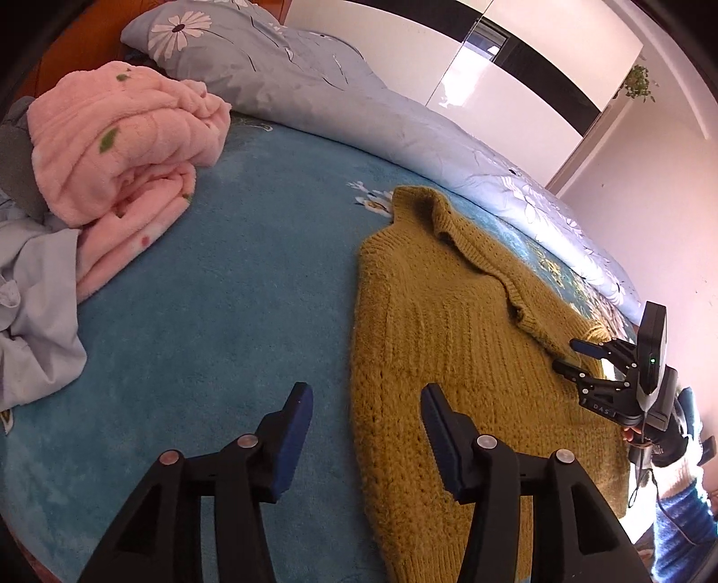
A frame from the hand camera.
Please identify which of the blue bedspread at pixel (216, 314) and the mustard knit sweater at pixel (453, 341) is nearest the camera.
the blue bedspread

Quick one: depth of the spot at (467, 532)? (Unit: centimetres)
13.1 centimeters

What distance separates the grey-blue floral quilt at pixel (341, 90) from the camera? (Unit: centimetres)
54.0 centimeters

